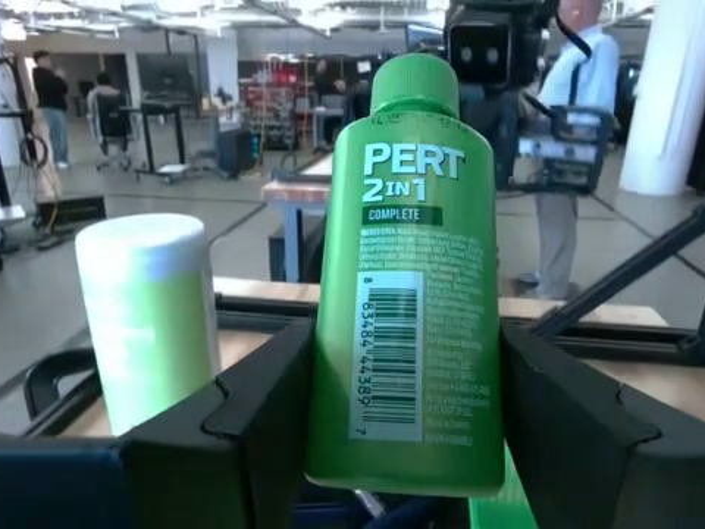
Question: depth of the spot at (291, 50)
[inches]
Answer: 206.4 inches

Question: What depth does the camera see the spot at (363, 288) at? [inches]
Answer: 3.5 inches

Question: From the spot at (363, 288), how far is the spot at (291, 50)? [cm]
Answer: 570.5 centimeters

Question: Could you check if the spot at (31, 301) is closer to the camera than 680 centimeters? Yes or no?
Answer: yes

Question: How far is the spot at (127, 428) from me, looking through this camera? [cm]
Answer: 42.9 centimeters

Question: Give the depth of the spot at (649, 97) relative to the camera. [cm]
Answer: 443.6 centimeters

